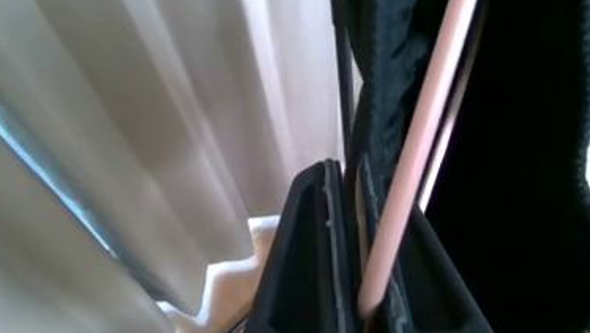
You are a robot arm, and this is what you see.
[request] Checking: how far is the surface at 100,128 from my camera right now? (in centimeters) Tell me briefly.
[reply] The surface at 100,128 sits about 81.9cm away.
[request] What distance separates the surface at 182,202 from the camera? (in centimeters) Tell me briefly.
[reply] I'd estimate 107.6cm.
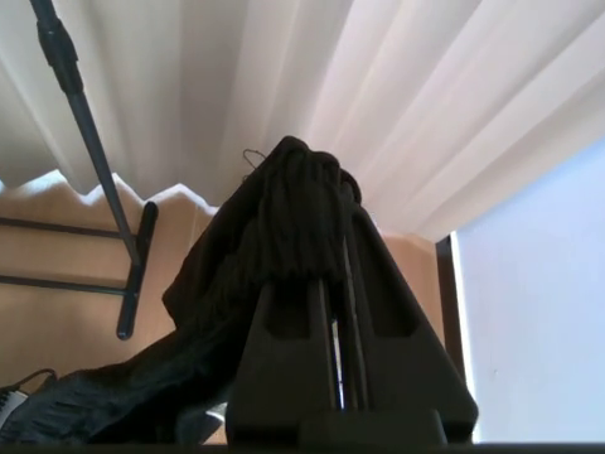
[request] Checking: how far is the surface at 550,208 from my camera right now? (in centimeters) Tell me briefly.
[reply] The surface at 550,208 sits about 97.3cm away.
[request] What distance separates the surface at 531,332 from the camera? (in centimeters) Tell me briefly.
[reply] I'd estimate 97.7cm.
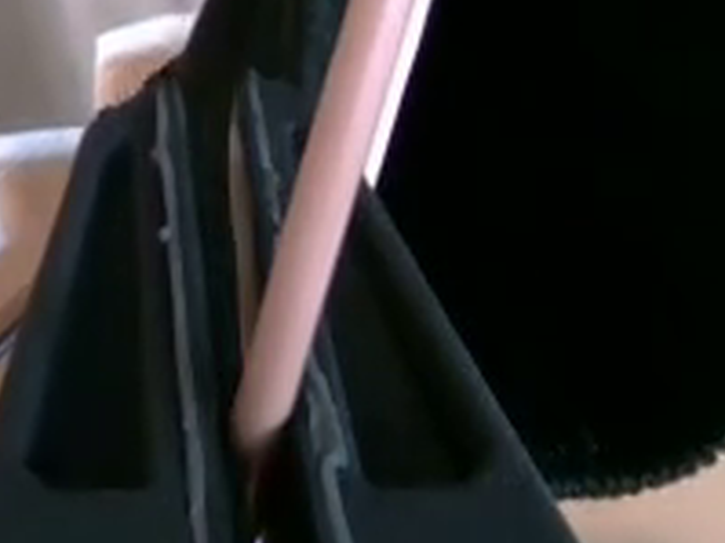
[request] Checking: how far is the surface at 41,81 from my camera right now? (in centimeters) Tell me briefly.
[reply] The surface at 41,81 sits about 124.4cm away.
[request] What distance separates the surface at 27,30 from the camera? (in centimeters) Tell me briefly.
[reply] I'd estimate 115.7cm.
